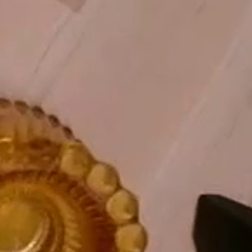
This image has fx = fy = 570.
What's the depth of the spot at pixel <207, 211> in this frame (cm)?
11.0 centimetres
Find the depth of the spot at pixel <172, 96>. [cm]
20.9 centimetres
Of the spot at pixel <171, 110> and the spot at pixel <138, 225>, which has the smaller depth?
the spot at pixel <138, 225>
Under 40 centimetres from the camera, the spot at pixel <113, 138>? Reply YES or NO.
YES
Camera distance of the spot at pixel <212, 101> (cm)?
21.3 centimetres
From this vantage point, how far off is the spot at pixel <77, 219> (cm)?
10.4 centimetres
